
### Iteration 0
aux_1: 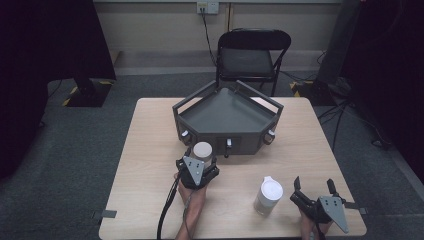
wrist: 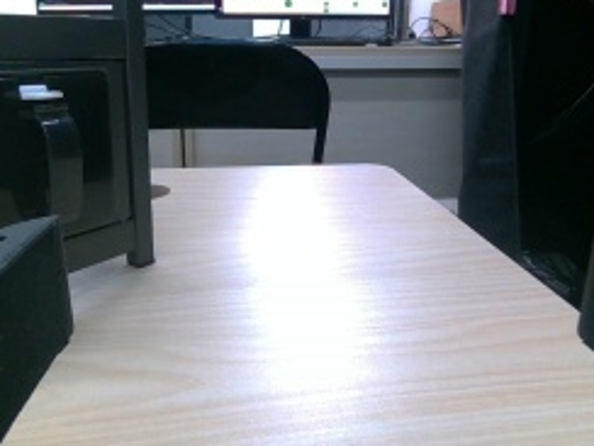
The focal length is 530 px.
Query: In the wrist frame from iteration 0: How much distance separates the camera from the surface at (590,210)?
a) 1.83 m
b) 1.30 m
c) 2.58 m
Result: b

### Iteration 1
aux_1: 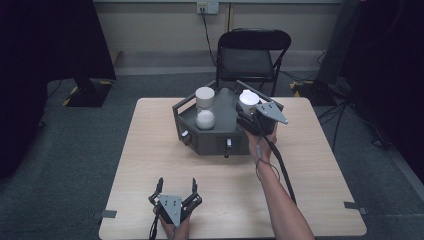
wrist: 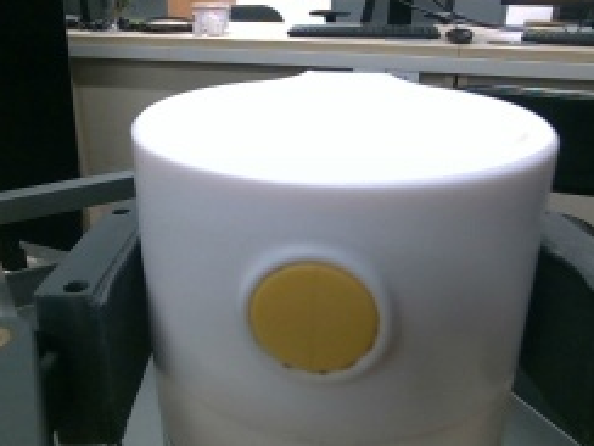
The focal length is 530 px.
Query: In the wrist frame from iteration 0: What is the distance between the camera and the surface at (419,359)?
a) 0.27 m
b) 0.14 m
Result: b
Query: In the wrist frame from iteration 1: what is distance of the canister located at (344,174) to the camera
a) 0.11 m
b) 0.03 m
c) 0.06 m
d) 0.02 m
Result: c
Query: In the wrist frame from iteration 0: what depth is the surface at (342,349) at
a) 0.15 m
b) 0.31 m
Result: a
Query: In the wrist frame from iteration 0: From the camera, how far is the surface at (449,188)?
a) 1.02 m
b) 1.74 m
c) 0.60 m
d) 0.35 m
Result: b
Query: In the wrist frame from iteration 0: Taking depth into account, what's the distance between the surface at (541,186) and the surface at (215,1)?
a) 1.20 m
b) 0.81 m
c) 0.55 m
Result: a
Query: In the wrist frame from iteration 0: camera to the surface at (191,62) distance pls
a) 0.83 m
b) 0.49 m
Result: a
